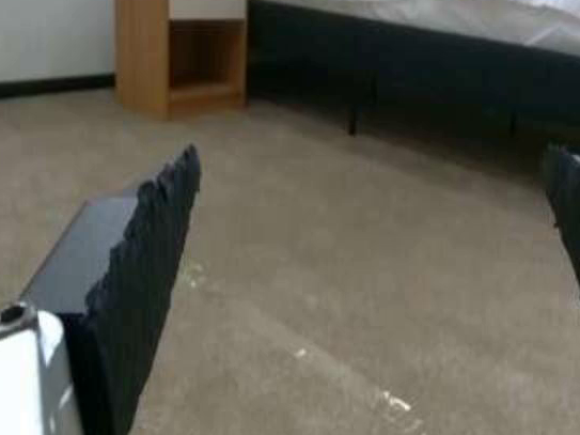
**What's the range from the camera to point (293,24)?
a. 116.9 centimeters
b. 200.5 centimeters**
b

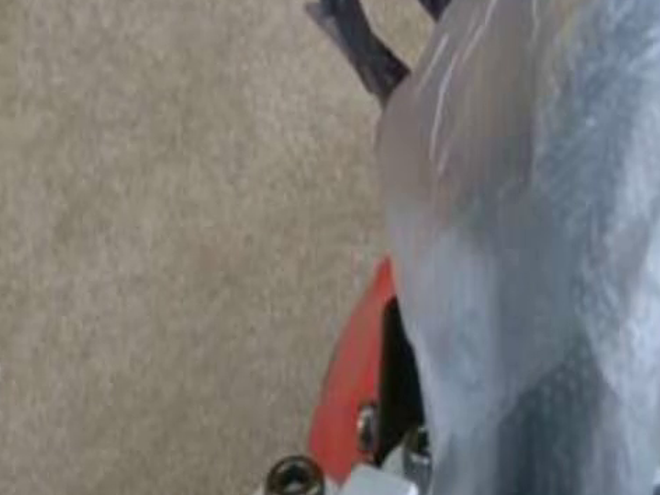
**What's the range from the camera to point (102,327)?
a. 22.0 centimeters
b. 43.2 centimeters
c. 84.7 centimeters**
b

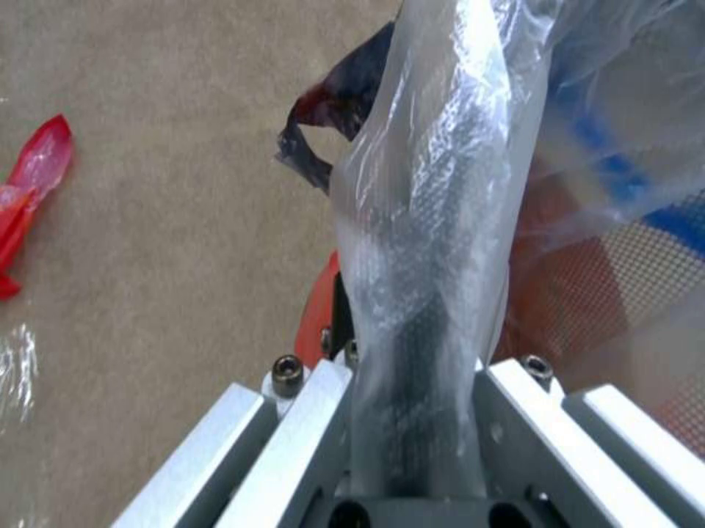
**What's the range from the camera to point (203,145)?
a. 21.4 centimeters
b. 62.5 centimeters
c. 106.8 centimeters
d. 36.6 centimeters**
b

